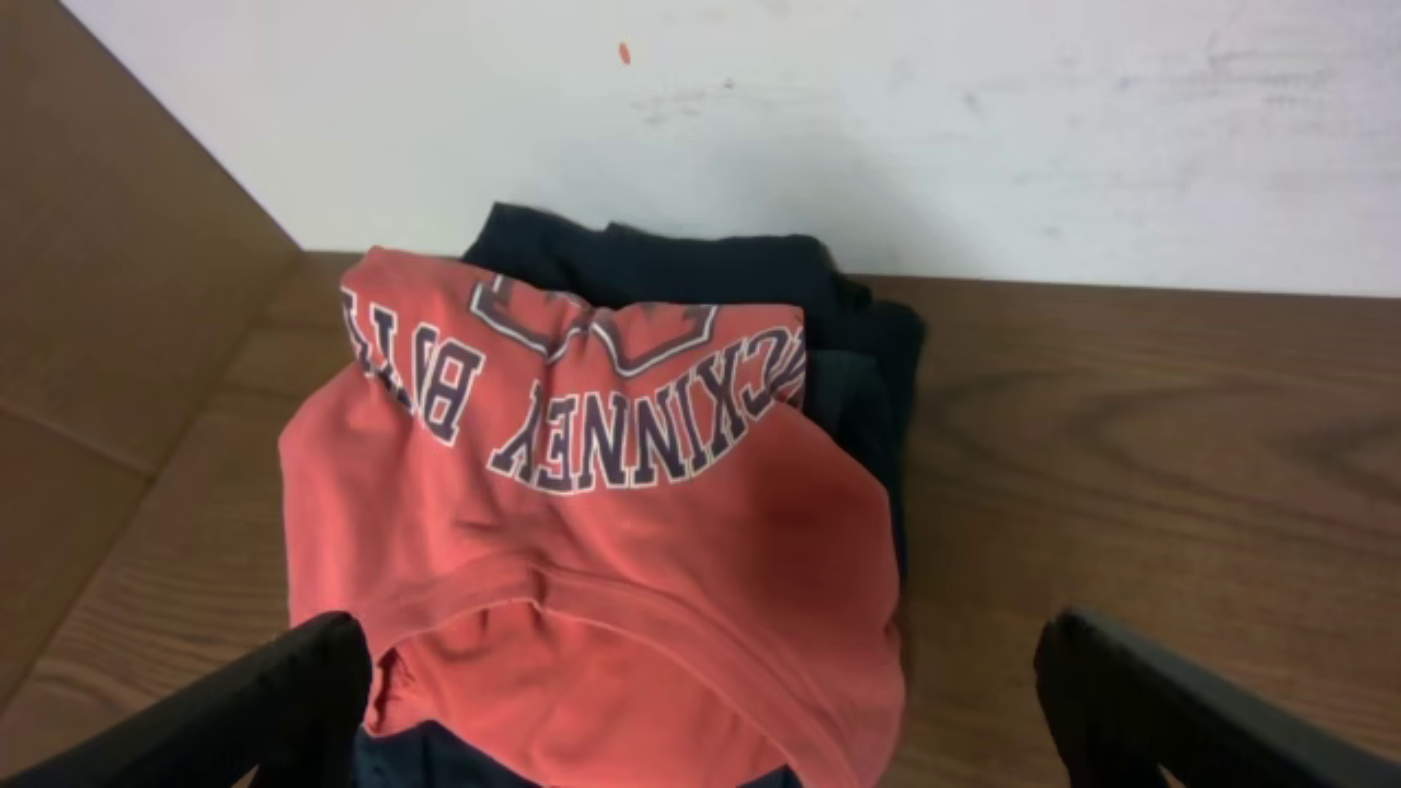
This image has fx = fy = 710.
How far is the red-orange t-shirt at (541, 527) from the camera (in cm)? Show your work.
Physical span ~ 25.3 cm
Endpoints: (285, 491), (894, 577)
Span in pixels = sqrt((894 - 285)**2 + (577 - 491)**2) = 615 px
Distance from the camera = focal length * physical span / span in pixels = 710 * 25.3 / 615 = 29.2 cm
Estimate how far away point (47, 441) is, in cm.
42.5
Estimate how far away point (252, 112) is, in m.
0.471
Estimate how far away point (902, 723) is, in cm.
33.4
